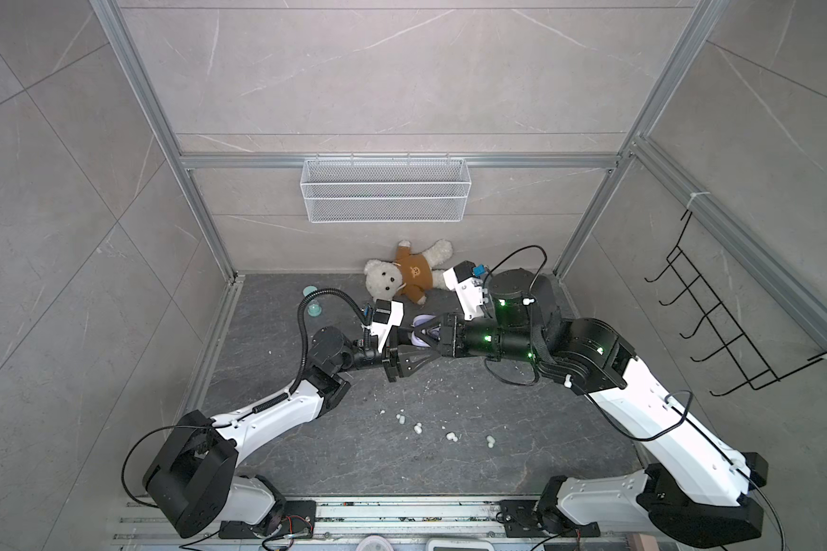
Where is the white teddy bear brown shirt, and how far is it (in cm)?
(384, 280), 108.9 cm
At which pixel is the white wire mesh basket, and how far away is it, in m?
(327, 188), 0.919 m
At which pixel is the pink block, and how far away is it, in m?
(643, 545), 0.701 m
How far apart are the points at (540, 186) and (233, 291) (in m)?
1.052
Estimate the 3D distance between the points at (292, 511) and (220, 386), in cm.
39.7
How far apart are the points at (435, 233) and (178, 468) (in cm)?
94.2
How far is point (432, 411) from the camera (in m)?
0.915
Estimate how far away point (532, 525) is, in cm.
74.4
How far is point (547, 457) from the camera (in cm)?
83.5
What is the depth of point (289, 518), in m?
0.744
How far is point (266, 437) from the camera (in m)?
0.508
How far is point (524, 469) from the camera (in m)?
0.823
